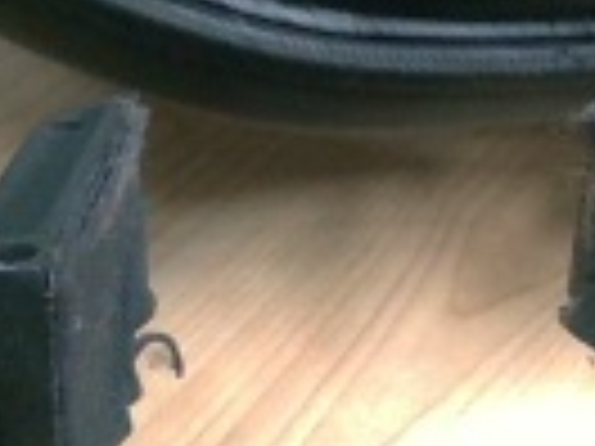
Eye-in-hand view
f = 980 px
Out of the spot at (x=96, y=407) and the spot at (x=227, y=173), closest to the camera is the spot at (x=96, y=407).
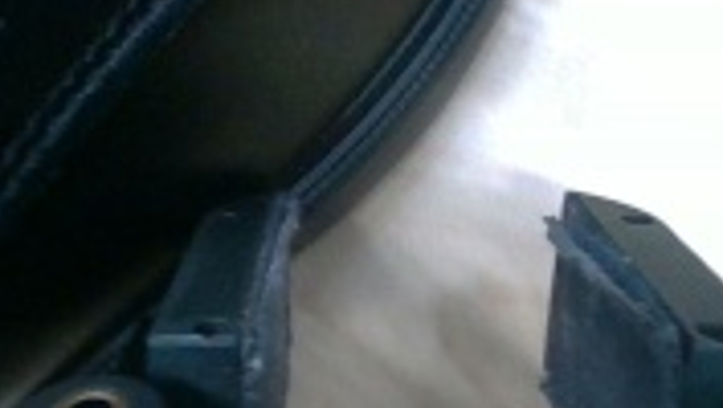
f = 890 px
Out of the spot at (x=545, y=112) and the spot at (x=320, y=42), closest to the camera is the spot at (x=320, y=42).
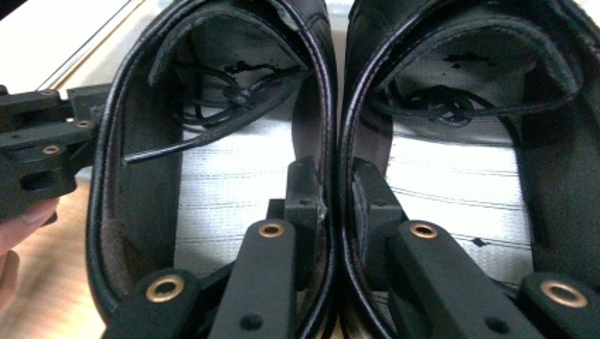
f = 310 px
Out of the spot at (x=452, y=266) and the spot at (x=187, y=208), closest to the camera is the spot at (x=452, y=266).
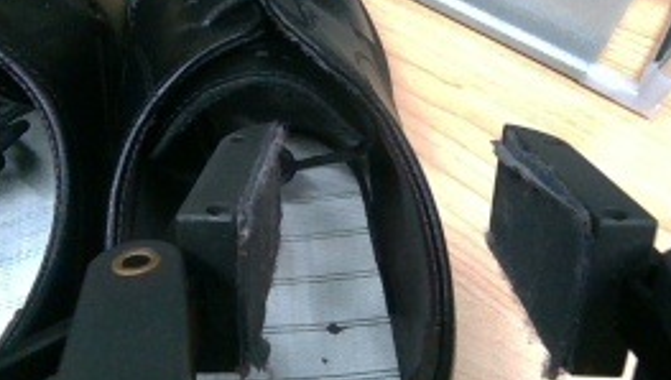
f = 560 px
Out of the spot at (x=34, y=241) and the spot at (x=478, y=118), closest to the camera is the spot at (x=34, y=241).
